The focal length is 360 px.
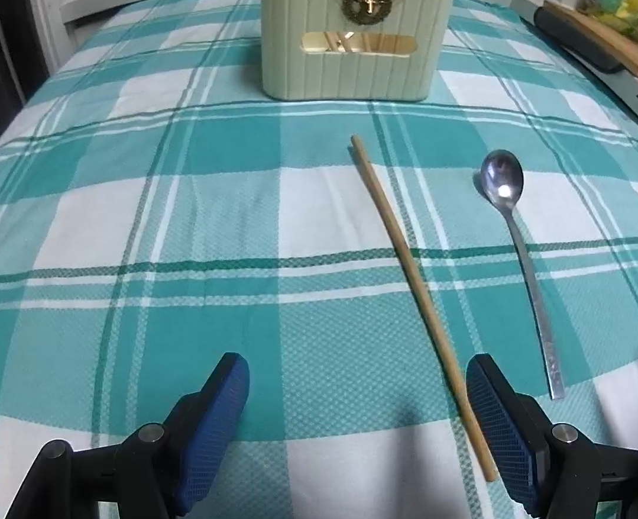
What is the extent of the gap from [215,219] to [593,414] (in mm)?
250

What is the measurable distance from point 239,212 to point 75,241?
0.117 m

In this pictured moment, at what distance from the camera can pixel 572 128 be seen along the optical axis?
0.315 meters

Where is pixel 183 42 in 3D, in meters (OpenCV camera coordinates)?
(-0.183, -0.279, 0.392)

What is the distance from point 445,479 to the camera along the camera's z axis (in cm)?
13.3

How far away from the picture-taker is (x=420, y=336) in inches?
6.90

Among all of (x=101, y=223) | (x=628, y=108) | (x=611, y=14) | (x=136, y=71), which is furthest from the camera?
(x=611, y=14)

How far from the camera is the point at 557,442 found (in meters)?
0.063

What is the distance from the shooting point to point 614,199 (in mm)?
249

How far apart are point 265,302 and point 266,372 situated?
0.038 meters

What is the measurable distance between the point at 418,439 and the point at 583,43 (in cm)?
66.2

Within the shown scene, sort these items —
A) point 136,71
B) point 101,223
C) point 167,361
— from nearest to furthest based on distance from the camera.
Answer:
1. point 167,361
2. point 101,223
3. point 136,71

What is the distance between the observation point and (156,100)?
30.5 cm

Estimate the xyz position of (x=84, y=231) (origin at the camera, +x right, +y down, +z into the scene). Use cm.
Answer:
(-16.0, -1.9, 21.2)

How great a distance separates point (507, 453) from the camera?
74 millimetres

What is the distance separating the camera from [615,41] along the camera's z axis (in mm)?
389

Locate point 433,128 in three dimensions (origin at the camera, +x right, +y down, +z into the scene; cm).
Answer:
(9.5, -11.2, 28.4)

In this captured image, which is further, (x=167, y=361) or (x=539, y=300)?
(x=539, y=300)

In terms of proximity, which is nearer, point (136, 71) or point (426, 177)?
point (426, 177)

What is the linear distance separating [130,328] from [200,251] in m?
0.060

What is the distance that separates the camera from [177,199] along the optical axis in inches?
8.98

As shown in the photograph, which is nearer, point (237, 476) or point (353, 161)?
point (237, 476)

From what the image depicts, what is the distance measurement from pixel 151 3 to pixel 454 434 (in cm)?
81.0
